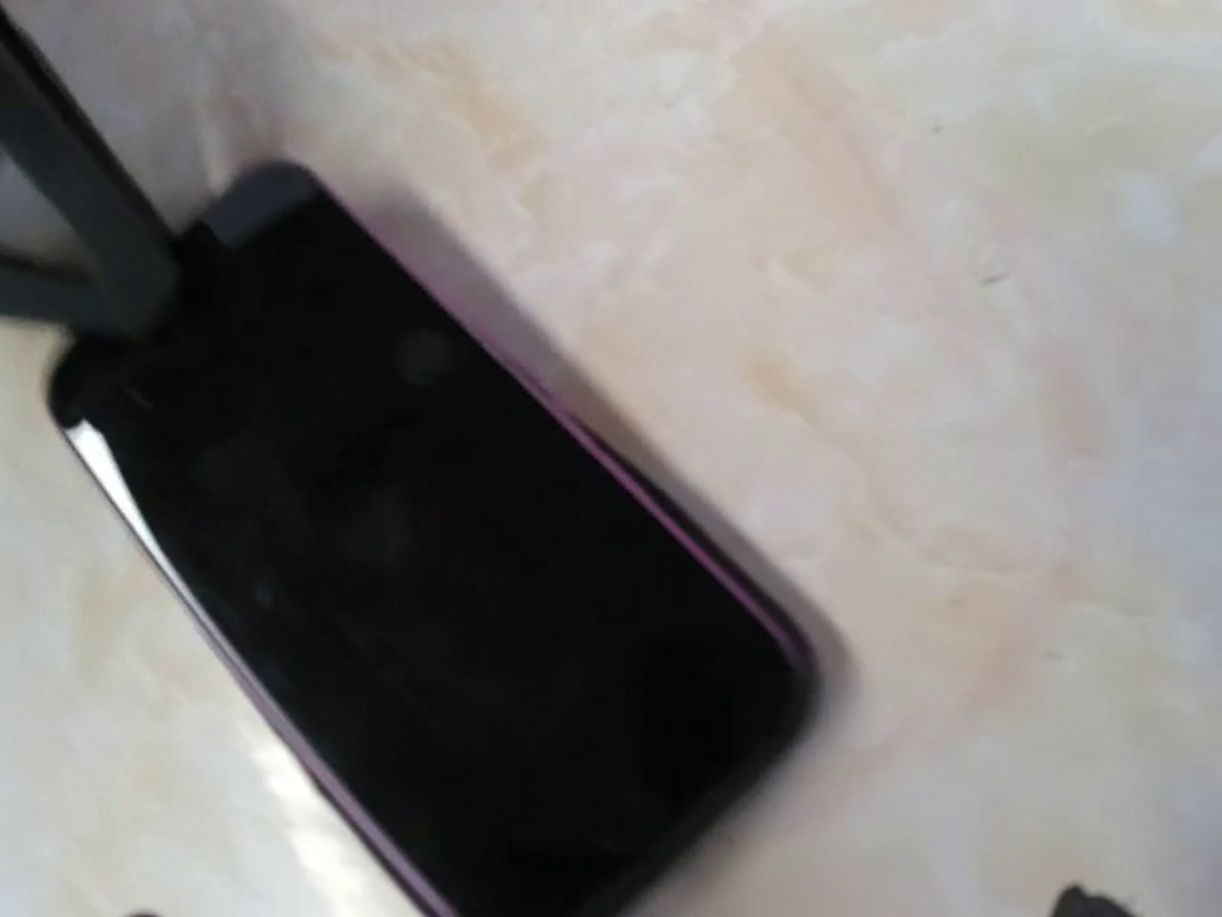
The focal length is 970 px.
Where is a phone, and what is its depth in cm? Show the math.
Pixel: (499, 648)
Edge pixels: (264, 712), (563, 413)
Apparent size = √((563 - 264)² + (712 - 413)²) = 423 px
Physical size ≈ 7.2 cm
Distance = focal length × physical size / apparent size = 970 × 7.2 / 423 = 16.5 cm
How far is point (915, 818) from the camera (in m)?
0.15
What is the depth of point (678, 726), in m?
0.15
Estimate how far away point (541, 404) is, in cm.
16.8
